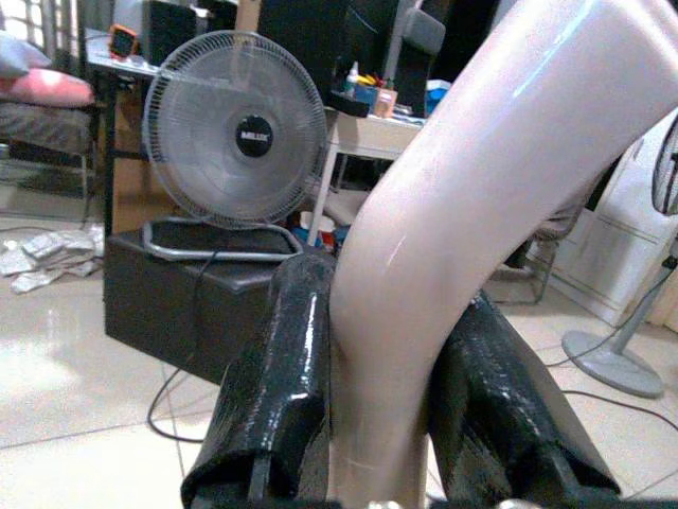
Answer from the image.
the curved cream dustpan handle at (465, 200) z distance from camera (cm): 6.0
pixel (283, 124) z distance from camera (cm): 97.1
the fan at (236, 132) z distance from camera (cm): 92.2
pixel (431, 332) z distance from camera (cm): 6.5
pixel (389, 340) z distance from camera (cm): 6.6
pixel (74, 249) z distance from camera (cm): 122.9
